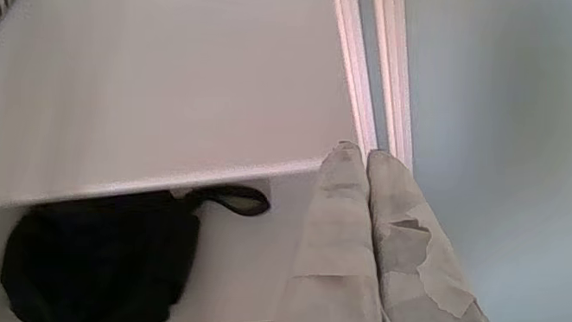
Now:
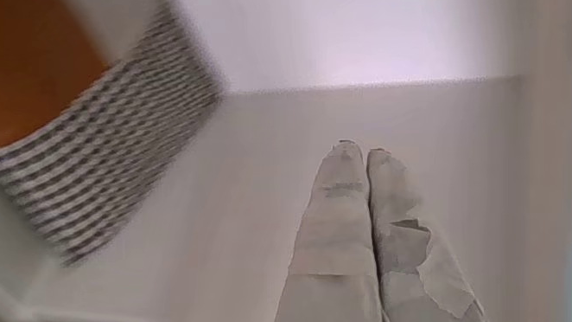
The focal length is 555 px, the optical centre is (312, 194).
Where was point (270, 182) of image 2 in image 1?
[87, 51]
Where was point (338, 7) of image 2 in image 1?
out of view
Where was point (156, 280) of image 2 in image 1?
out of view
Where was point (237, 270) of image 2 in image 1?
[59, 136]
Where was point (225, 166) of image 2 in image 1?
[38, 44]
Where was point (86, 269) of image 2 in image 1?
out of view
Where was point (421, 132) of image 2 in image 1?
out of view
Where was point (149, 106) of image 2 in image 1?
out of view
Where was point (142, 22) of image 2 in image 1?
out of view
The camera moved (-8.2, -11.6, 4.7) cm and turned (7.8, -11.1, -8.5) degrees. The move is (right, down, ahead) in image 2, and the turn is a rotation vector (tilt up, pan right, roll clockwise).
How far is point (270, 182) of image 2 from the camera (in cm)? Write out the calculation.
In image 1: (87, 51)
Lens distortion: small
Without the rotation = (87, 51) rotated by (-7.8, 11.1, 8.5) degrees = (224, 113)
Shift in y = 113 - 182 = -69 px
Pixels from centre = 113 - 194 = -81 px
Depth = (focal length * move down - pixels from centre * move ahead) / shift = (555 * (-11.6) - (-81) * 4.7) / (-69) = (-6438 - (-380.7)) / (-69) = -6057.3 / (-69) = 87.8 cm
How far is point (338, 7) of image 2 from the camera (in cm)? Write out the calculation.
In image 1: out of view, so can't triangulate
Estimated depth ≈ 83.8 cm
